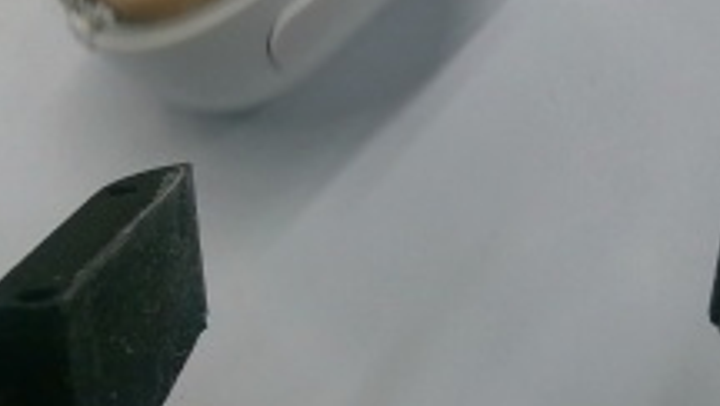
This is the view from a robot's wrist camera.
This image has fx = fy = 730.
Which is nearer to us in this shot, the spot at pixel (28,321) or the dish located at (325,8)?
spot at pixel (28,321)

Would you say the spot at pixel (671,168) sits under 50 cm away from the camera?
yes

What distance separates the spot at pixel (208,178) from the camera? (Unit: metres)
0.219

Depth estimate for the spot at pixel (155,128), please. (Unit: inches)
9.0

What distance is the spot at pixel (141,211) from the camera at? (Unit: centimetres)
9.2

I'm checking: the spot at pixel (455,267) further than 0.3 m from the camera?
no

